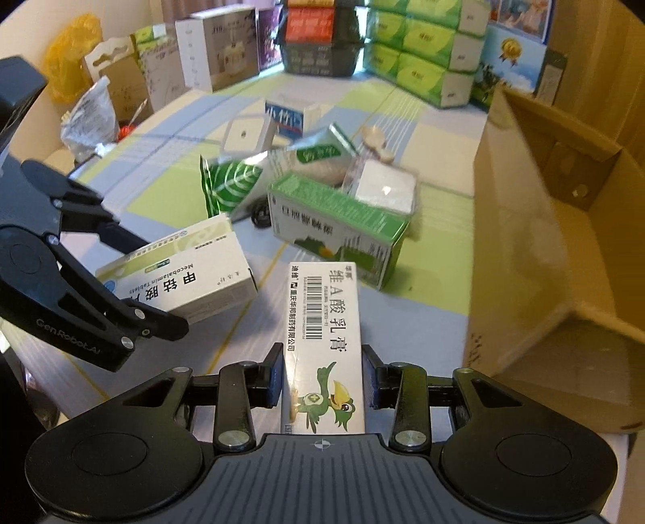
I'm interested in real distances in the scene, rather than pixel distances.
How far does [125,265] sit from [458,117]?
0.566 m

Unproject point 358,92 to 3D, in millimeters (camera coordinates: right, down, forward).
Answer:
(73, -366, 511)

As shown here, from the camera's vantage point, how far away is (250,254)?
26.9cm

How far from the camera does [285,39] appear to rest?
49.8cm

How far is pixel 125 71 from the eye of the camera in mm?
806

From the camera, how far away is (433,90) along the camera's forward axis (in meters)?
0.461

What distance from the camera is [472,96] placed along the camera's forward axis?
500 mm

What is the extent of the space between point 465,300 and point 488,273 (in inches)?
1.64

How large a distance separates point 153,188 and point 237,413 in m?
0.364

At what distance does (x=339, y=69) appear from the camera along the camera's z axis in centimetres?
54.3

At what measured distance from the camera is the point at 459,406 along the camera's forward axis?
73 mm

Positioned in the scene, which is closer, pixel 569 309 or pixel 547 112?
pixel 569 309

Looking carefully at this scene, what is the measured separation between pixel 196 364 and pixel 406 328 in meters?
0.162

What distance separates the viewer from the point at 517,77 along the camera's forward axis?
1.254 ft

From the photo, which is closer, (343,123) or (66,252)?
(66,252)

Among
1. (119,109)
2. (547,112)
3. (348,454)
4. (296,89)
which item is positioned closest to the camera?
(348,454)

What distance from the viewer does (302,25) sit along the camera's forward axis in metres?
0.465

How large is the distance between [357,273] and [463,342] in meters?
0.104

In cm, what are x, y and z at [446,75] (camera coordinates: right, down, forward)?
(22.4, -36.6, 41.9)

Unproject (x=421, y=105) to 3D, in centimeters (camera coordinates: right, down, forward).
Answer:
(19.0, -33.0, 48.6)

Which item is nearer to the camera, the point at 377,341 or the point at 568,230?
the point at 377,341

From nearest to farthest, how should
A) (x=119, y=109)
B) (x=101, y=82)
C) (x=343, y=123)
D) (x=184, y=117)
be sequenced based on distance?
(x=343, y=123) < (x=184, y=117) < (x=101, y=82) < (x=119, y=109)

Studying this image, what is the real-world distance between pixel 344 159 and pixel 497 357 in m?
0.270
